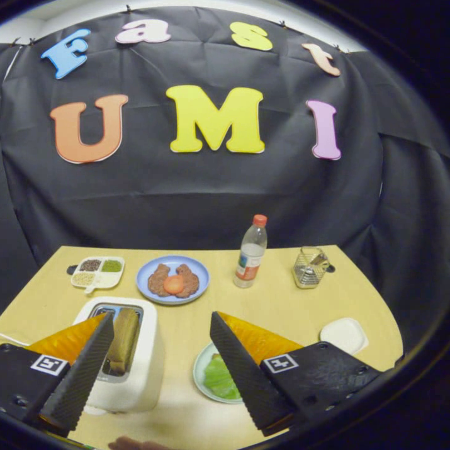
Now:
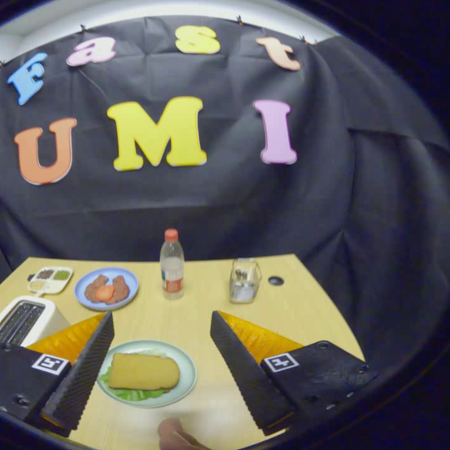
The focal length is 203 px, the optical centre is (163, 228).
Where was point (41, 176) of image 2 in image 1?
[83, 154]
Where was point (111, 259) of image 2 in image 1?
[163, 247]
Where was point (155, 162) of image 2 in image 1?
[215, 147]
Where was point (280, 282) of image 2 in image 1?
[333, 270]
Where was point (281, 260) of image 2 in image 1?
[325, 250]
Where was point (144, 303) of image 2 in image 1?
[216, 293]
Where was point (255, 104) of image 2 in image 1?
[307, 103]
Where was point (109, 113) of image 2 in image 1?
[168, 93]
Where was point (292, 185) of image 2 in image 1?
[333, 181]
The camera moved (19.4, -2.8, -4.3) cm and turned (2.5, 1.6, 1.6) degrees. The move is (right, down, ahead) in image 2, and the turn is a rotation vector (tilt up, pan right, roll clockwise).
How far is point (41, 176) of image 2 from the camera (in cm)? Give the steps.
Match in image 1: (83, 154)
Lens distortion: too large to triangulate
Estimated depth: about 73.3 cm
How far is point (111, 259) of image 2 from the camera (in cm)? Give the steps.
Match in image 1: (163, 247)
Lens distortion: too large to triangulate
Estimated depth: about 87.5 cm
